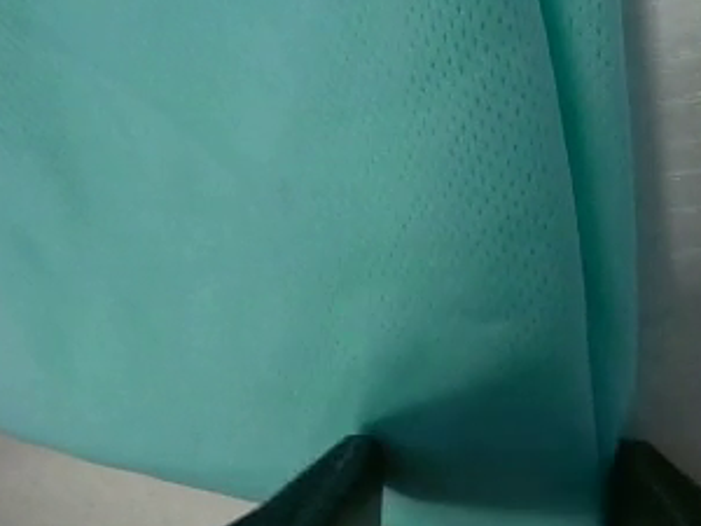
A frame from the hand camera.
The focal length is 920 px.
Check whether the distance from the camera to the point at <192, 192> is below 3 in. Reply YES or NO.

NO

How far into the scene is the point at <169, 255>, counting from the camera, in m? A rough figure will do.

0.17 m

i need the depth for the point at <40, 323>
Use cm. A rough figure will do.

20 cm

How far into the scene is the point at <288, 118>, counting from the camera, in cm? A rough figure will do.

14 cm

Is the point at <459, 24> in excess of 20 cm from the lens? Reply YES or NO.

NO

